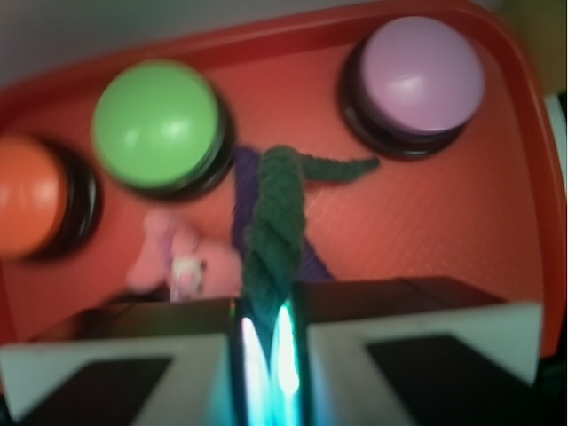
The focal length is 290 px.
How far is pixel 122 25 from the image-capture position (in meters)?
0.188

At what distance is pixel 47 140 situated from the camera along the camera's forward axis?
17.8cm

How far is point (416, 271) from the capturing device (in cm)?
18.9

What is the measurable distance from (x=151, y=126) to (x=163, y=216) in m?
0.050

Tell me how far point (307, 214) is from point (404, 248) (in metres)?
0.067

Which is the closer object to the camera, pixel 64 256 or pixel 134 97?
pixel 134 97

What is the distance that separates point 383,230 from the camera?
0.188m

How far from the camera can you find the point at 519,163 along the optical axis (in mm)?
191

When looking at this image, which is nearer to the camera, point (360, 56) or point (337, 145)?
point (360, 56)

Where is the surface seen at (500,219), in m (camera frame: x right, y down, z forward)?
(0.157, 0.002, 0.190)

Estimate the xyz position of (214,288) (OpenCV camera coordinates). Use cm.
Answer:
(-2.9, 3.8, 15.5)

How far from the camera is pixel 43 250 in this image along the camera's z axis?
0.555 ft

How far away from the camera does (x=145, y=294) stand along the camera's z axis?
6.76 inches

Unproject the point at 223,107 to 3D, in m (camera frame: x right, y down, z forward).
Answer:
(-0.029, -0.067, 0.178)

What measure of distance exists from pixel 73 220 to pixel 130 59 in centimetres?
10.7

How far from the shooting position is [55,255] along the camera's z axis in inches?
7.07

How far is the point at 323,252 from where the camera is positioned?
0.614 feet

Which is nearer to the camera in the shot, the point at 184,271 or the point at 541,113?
the point at 184,271

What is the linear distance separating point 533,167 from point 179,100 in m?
0.236

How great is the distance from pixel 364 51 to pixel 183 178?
12.4cm

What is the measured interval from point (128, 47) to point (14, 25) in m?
0.100
